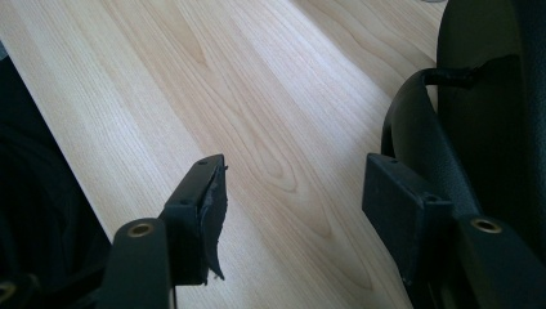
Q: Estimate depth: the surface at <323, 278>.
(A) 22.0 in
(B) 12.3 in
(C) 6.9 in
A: C
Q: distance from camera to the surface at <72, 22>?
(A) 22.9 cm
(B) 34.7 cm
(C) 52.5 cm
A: A
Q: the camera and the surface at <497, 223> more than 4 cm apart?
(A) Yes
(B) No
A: A
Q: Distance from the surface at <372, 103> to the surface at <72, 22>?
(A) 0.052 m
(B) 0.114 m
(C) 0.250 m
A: C
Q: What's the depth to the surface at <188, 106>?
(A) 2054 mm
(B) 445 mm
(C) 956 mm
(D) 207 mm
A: D
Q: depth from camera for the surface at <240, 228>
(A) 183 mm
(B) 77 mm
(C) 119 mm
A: A
